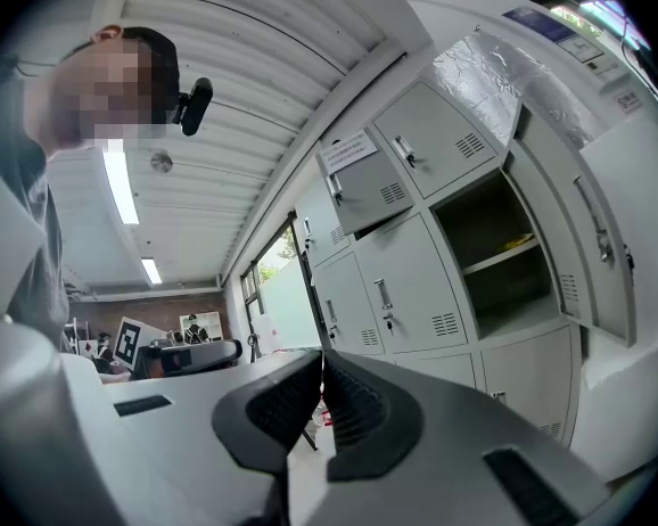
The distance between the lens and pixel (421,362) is 48.3 centimeters.
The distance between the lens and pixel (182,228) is 219.5 centimeters.
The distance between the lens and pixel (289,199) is 207.0 centimeters.
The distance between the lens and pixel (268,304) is 315.6 centimeters.
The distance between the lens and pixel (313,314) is 200.7 centimeters.
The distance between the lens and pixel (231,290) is 397.3 centimeters.
